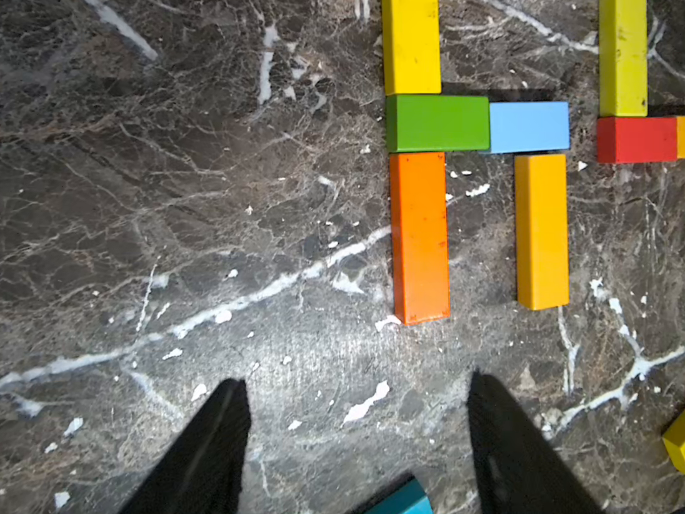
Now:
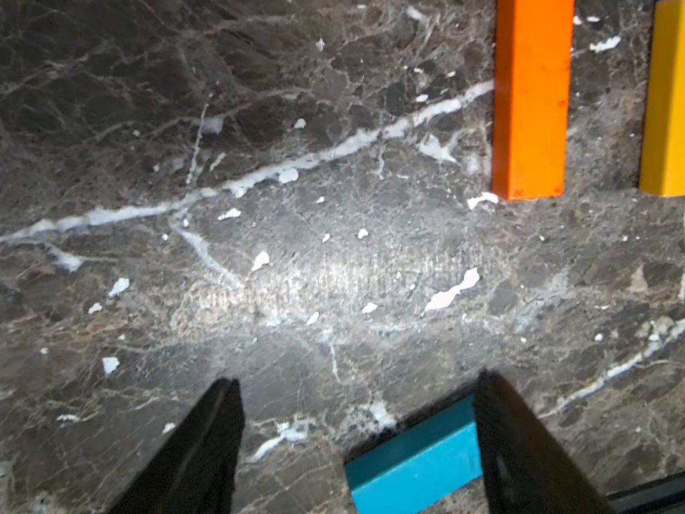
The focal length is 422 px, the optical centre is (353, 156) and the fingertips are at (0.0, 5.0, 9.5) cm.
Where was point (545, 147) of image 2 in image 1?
[431, 279]
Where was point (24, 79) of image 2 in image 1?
[4, 258]
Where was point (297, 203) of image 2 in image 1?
[231, 339]
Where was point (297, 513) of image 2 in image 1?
out of view
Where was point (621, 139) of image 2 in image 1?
[499, 262]
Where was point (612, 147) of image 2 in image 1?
[492, 270]
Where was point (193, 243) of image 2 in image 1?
[140, 381]
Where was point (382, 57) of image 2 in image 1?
[299, 215]
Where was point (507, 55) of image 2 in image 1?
[397, 209]
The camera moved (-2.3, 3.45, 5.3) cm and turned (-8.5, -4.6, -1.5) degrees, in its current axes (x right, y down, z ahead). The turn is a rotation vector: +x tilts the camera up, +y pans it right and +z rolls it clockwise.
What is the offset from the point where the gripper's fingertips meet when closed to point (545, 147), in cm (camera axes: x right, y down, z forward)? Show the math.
Same point in image 1: (431, 279)
Lens distortion: small
Corrected for the turn = (431, 279) rotated by (8.5, 4.6, 1.5) degrees = (461, 217)
Disparity in x = 461 - 545 = -84 px
Pixels from centre = 461 - 353 = 108 px
Depth = (focal length * move right - pixels from centre * move ahead) / disparity = (422 * (-2.3) - 108 * 5.3) / (-84) = (-970.6 - 572.4) / (-84) = -1543 / (-84) = 18.4 cm
Right of the camera = (x - centre x) * depth / focal length = (545 - 353) * 18.4 / 422 = 8.4 cm
Down from the camera = (y - centre y) * depth / focal length = (147 - 156) * 18.4 / 422 = -0.4 cm
From the fingertips = (right, down, depth) - fingertips = (8.4, -0.4, 18.4) - (0.0, 5.0, 9.5) = (8.4, -5.4, 8.9) cm
Between the fingers? no
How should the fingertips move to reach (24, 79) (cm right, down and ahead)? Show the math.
Same point in image 1: (4, 258)
Lens distortion: small, but non-square pixels can throw off triangulation
Depth: about 14.7 cm
Right of the camera: about -11.5 cm
Down from the camera: about -2.5 cm
From the fingertips = (right, down, depth) - fingertips = (-11.5, -2.5, 14.7) - (0.0, 5.0, 9.5) = (-11.5, -7.5, 5.2) cm
Between the fingers? no
